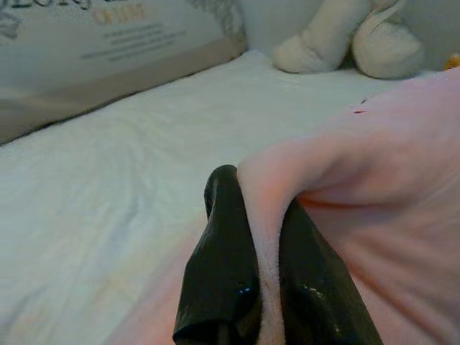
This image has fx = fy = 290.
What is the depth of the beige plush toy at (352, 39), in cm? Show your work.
Actual size ≈ 38.9 cm
Edges: (288, 39), (417, 39)
Size in the image = 417 - 288 = 129 px
Distance from the camera = focal length · actual size / size in the image = 290 · 38.9 / 129 = 87.4 cm
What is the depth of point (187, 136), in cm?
65.4
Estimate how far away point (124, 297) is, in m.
0.325
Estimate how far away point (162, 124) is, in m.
0.720
